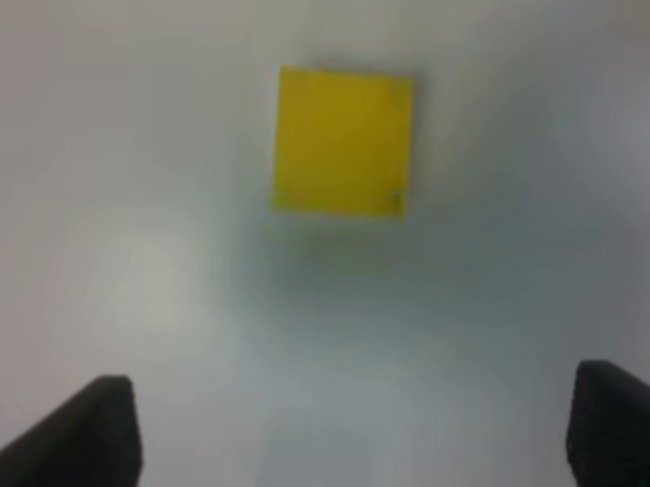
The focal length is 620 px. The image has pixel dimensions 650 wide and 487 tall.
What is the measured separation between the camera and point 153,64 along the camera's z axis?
0.711 feet

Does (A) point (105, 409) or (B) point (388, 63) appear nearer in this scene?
(A) point (105, 409)

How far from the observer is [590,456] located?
0.112 m

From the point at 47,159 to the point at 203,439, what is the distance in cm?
11.4

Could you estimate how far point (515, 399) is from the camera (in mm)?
228

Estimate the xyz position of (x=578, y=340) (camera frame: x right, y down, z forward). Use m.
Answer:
(0.091, 0.035, 0.227)

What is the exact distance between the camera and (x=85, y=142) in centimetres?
21.8

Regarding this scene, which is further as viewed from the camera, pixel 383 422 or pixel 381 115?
pixel 383 422

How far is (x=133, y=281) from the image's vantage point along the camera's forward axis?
8.71 inches

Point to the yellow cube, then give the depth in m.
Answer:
(345,142), 0.183 m

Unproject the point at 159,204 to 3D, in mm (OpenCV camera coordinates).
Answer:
(-59, -14, 220)

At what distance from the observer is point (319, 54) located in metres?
0.218

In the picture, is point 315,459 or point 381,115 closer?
point 381,115

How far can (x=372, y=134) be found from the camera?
0.183 metres

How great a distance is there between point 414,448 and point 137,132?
0.151 meters

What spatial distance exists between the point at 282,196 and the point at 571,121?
111mm

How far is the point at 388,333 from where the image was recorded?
22.5 centimetres

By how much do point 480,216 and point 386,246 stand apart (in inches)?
1.40
